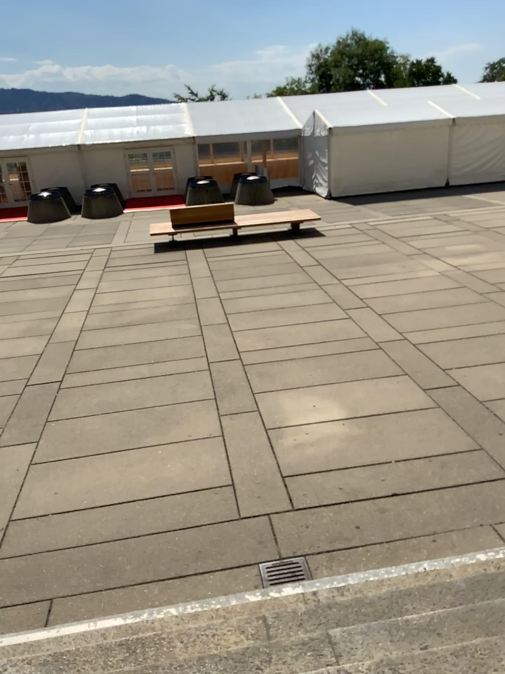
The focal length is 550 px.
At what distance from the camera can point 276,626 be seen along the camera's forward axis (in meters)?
2.74

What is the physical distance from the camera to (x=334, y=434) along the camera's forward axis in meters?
4.90

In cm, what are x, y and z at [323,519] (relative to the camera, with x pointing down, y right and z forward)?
(133, 51, 391)

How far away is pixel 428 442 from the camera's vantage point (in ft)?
15.1

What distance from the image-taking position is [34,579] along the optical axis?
3.54m

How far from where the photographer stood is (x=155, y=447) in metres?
4.94

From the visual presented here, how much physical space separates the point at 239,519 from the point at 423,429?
6.07ft

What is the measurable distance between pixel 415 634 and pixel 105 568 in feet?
6.75

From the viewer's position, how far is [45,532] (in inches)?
156

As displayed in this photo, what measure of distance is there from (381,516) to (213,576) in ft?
4.08

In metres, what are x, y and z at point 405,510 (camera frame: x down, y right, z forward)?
(1.28, 1.09, 3.92)

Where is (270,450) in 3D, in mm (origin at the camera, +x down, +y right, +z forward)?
(1034, 167, 4762)

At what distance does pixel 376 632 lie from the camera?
8.35ft

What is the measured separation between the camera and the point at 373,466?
14.6 feet

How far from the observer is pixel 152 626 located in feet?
9.55

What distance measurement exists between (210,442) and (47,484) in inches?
54.8
